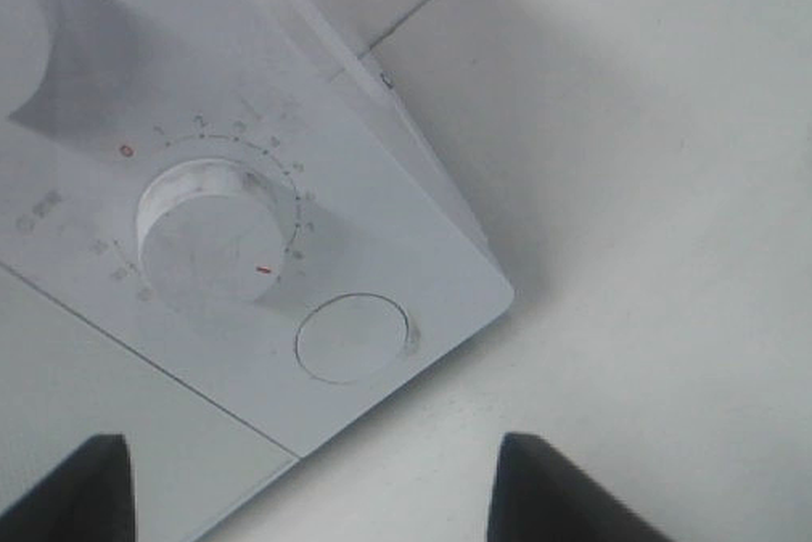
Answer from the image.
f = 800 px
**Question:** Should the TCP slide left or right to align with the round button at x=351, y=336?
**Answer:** right

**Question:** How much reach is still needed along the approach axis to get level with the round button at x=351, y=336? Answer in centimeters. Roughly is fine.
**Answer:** 12

